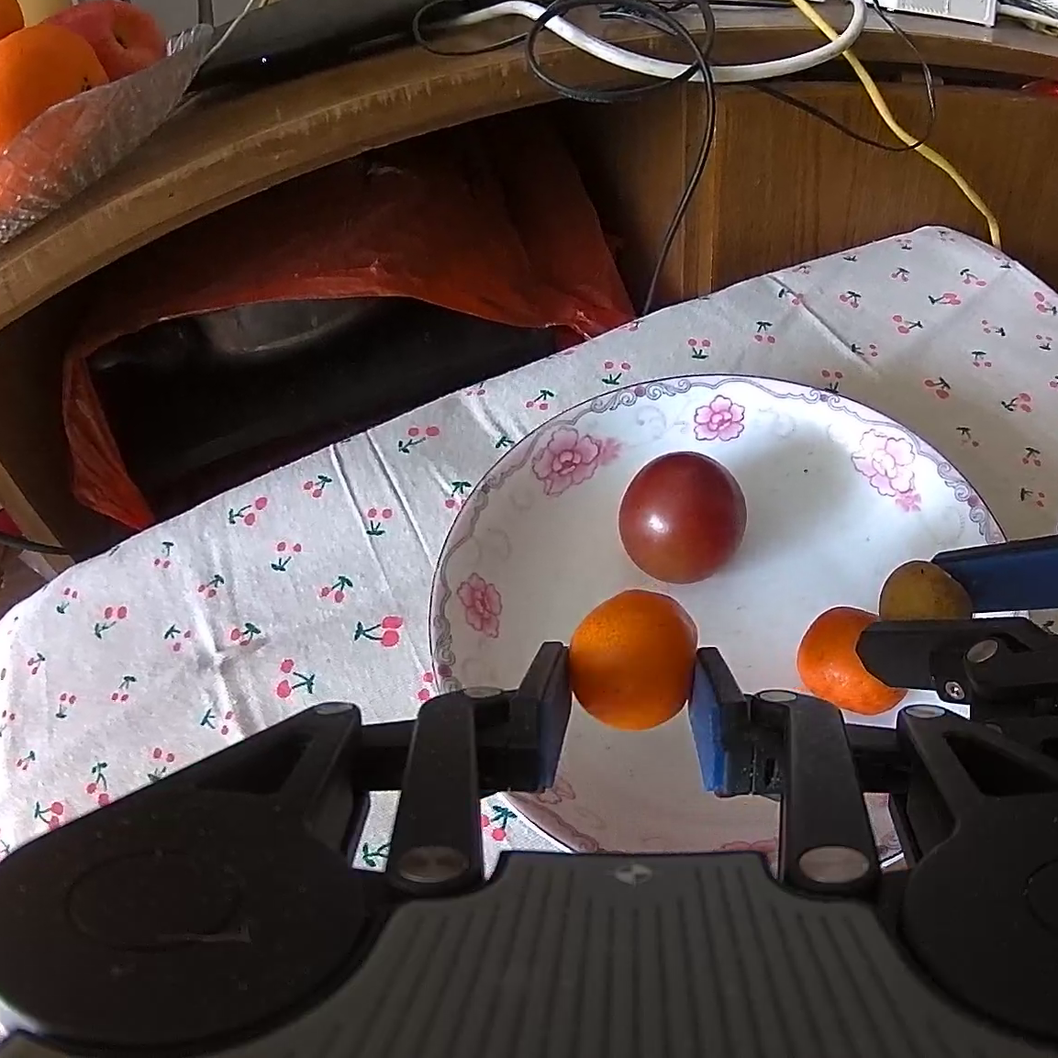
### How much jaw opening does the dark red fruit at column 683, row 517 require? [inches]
About 1.6 in

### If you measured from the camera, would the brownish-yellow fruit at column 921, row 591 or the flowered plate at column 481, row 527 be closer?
The brownish-yellow fruit

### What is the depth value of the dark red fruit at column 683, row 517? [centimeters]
About 20.8 cm

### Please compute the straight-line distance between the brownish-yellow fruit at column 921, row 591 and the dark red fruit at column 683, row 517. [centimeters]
About 7.7 cm

